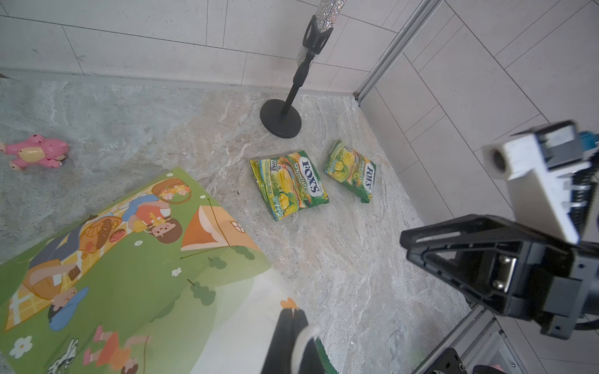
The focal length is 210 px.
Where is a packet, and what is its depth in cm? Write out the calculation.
Pixel: (288, 179)
Endpoints: (280, 156), (299, 209)
Apparent span = sqrt((299 - 280)^2 + (209 - 156)^2) = 56 px
Physical span ≈ 11.8 cm
Distance = focal length * physical span / apparent span = 210 * 11.8 / 56 = 44.2 cm
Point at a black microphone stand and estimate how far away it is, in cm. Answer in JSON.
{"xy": [279, 116], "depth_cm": 53.9}
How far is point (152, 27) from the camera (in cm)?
39.5
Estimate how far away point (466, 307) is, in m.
0.54
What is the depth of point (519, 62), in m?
0.46
